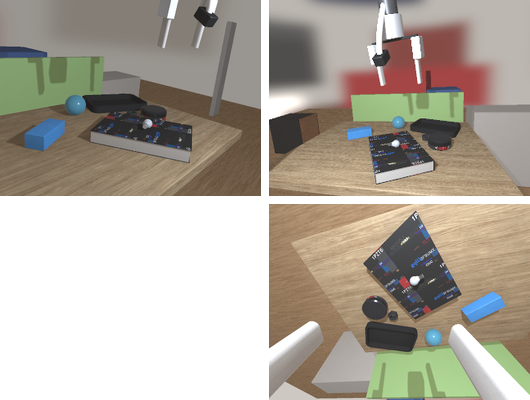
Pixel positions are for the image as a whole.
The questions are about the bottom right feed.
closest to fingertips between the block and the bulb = the bulb
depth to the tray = 45.5cm
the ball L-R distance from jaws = right by 13.5cm
